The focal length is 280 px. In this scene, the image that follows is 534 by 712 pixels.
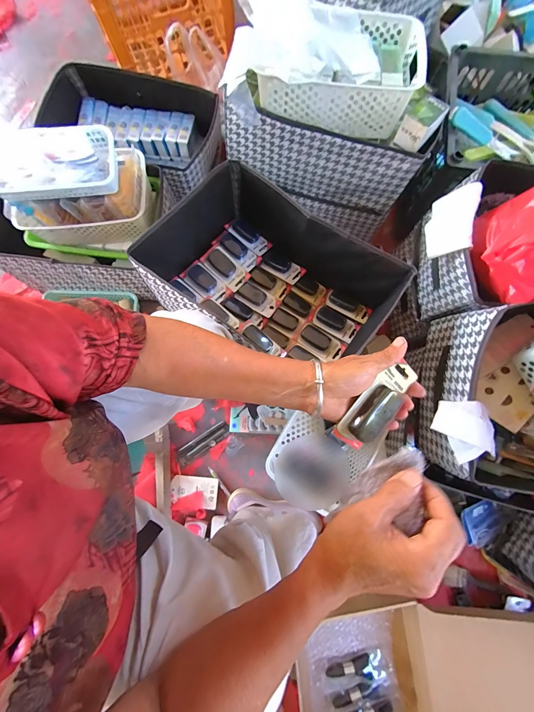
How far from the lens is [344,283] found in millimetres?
613

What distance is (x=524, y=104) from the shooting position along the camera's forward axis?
2.455ft

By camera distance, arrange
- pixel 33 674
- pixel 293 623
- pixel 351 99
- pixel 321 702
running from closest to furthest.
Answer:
pixel 33 674 < pixel 293 623 < pixel 351 99 < pixel 321 702

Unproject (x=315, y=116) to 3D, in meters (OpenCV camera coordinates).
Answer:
(0.093, -0.454, 0.529)

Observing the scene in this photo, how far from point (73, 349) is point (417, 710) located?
3.434 feet

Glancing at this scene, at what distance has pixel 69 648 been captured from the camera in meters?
0.175

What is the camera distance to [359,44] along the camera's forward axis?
50.6 centimetres

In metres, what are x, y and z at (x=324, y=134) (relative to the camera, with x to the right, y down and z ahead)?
(0.111, -0.424, 0.535)

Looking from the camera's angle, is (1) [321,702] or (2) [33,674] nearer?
(2) [33,674]

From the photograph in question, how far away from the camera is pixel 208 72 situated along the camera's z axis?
888 mm

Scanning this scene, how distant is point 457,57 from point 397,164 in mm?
414

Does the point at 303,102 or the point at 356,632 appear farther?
the point at 356,632

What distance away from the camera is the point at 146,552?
33.9cm

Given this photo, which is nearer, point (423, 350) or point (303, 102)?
point (303, 102)

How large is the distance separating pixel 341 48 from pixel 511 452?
793 mm

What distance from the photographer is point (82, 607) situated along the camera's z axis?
19.5cm

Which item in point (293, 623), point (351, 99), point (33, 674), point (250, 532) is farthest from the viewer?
point (351, 99)

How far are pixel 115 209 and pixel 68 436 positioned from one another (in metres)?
0.590

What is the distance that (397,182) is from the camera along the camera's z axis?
591 millimetres

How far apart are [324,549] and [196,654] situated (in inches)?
6.01

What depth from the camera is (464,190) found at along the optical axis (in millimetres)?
517

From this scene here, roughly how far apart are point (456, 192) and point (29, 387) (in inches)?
27.59

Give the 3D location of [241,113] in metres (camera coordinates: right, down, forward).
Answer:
(-0.050, -0.484, 0.557)
